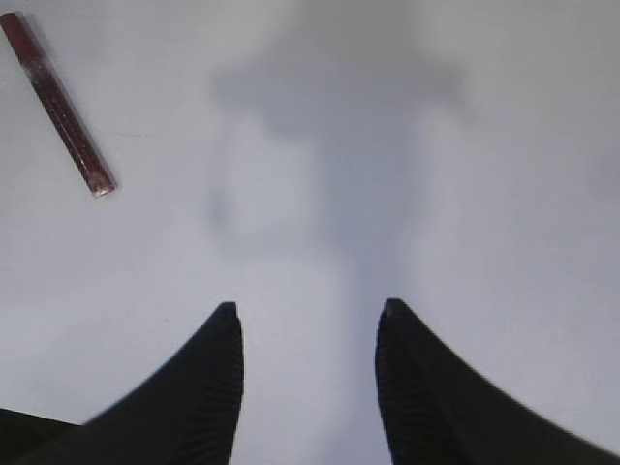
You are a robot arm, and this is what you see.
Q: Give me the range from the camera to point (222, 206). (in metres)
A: 0.334 metres
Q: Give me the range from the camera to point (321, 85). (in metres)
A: 0.331 metres
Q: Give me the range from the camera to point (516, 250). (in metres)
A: 0.346 metres
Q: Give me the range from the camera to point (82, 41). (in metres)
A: 0.323 metres
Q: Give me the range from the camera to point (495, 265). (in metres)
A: 0.346 metres
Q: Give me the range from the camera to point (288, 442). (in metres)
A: 0.349 metres
